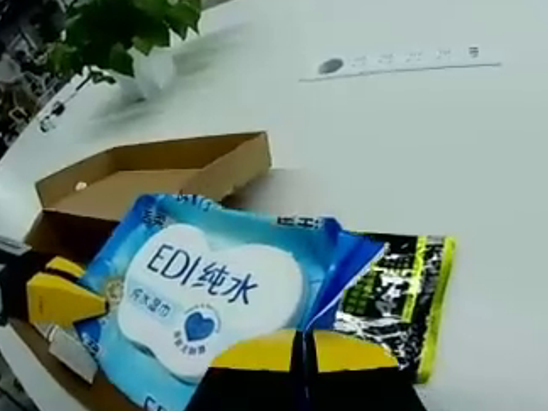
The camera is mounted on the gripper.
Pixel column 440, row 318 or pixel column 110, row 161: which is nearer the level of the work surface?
Pixel column 440, row 318 is lower.

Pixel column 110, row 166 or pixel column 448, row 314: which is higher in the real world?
Pixel column 110, row 166 is higher.

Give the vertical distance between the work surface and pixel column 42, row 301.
Its height is 16.1 centimeters.

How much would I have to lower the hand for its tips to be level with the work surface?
I'd estimate 12.9 centimeters.

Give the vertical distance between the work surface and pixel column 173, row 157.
Its height is 3.3 centimeters.

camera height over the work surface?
The camera is at 25.4 centimeters.

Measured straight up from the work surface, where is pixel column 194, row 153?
Its height is 3.6 centimeters.

